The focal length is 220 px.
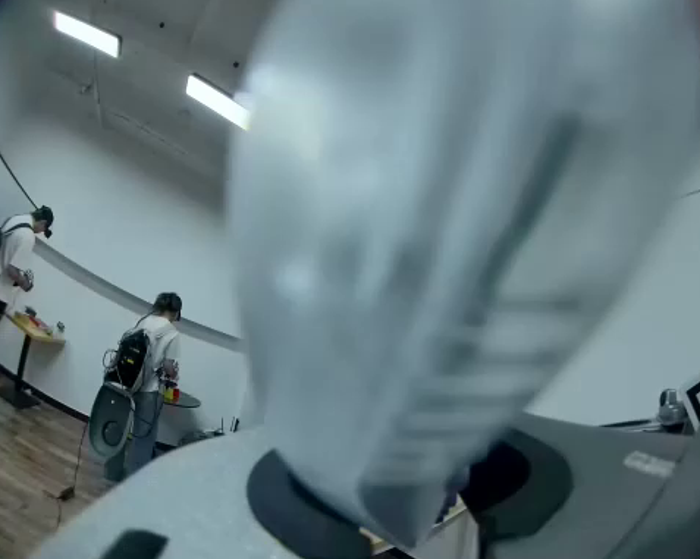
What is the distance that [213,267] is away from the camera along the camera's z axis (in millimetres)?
2422

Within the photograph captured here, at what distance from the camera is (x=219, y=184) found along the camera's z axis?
100.71 inches

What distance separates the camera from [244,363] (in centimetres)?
238.5

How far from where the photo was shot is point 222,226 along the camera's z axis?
101.30 inches

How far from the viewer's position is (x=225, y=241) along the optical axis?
100.83 inches
